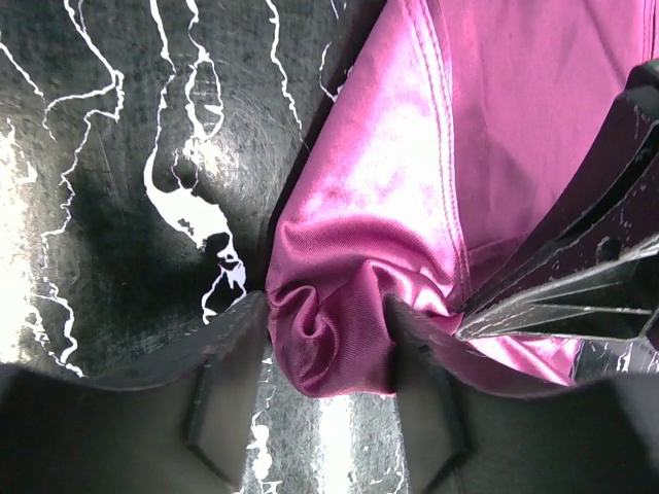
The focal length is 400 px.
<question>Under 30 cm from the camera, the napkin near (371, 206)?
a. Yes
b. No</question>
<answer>a</answer>
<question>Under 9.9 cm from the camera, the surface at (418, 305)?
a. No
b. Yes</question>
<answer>a</answer>
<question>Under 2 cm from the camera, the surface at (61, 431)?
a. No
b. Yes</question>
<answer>a</answer>
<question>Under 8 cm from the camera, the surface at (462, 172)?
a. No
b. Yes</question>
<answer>a</answer>
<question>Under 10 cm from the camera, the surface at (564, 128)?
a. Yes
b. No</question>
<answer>b</answer>
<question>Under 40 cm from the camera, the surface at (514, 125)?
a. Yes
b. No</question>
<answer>a</answer>
